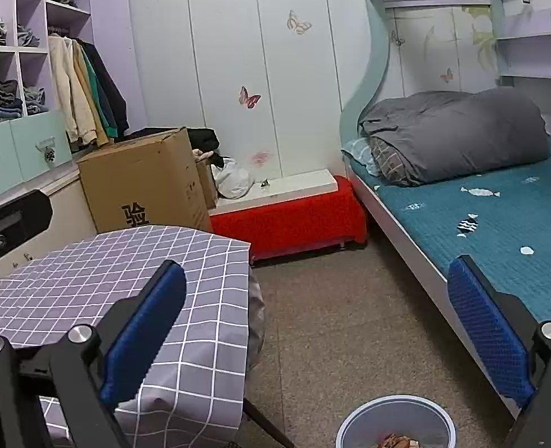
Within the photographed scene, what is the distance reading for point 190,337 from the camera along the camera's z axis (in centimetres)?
38.4

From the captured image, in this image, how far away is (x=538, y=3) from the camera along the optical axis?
3.941 feet

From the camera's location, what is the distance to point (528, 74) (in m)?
1.50

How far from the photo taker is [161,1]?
5.346 feet

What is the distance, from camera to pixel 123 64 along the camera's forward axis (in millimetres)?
1697

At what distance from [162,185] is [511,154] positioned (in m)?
1.51

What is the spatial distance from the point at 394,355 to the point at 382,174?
0.84 metres

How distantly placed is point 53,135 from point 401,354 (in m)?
1.63

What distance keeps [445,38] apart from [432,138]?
0.93 m

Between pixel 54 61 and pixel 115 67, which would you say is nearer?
pixel 54 61

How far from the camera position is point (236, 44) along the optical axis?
1.75 metres

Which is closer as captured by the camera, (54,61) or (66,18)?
(54,61)

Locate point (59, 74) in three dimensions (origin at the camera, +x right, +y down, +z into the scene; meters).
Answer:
(-1.026, -0.625, 1.263)

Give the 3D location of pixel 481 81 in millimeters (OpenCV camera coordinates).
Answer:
(1323, -886, 1808)

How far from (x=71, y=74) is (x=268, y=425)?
1585 millimetres

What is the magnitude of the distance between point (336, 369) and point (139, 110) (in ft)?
5.44

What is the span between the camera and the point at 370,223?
1.97 meters

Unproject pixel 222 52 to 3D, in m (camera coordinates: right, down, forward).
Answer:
(-0.322, -0.946, 1.768)

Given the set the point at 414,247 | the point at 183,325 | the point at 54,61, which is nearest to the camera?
the point at 183,325

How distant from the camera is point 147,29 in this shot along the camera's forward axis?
1.69 metres

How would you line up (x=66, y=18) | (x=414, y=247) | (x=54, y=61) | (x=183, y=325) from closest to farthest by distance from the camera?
(x=183, y=325)
(x=414, y=247)
(x=54, y=61)
(x=66, y=18)

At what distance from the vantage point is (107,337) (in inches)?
3.22

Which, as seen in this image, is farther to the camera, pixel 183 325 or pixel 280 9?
pixel 280 9
